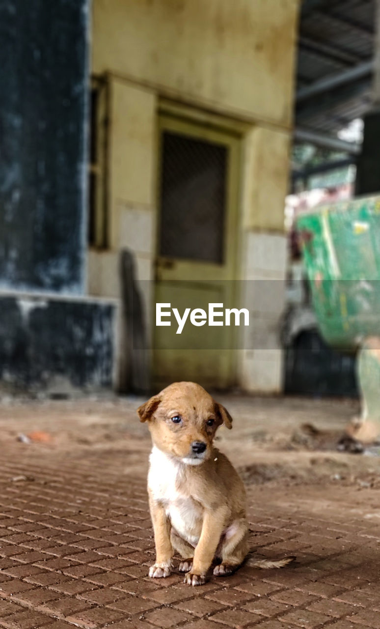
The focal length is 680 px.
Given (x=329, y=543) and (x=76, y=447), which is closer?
(x=329, y=543)

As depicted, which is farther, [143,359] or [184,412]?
[143,359]

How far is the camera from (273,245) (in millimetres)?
8516

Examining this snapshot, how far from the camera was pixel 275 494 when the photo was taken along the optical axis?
2.90 metres

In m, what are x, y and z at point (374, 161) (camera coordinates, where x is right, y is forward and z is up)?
(2.37, 8.81, 1.97)

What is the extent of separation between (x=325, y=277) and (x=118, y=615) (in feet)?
10.9

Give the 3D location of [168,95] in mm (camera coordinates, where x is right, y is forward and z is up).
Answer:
(-234, 7488, 2397)

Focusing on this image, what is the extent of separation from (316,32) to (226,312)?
548 cm

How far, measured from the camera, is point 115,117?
704 cm

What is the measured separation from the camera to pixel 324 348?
11.2 meters

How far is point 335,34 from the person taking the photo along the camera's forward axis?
1138cm

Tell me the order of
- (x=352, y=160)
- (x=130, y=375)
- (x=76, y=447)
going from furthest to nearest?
(x=352, y=160) → (x=130, y=375) → (x=76, y=447)

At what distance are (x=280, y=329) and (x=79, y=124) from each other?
3.63 metres

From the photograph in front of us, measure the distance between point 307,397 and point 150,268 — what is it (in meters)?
2.79

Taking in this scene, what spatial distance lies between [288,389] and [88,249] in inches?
210

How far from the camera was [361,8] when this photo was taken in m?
10.5

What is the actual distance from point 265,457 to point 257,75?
5986 millimetres

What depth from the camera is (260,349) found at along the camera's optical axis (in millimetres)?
8391

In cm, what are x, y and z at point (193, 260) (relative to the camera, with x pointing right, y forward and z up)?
(4, 803, 63)

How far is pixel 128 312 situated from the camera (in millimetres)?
7168

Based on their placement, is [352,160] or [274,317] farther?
[352,160]

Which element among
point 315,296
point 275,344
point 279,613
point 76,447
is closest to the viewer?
point 279,613

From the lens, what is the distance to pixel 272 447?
403cm
